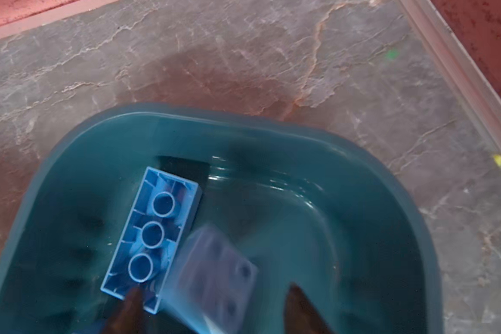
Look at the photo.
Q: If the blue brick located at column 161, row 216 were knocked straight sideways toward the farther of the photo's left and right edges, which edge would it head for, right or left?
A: right
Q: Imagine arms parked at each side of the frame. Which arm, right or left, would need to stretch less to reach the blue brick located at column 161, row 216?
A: left
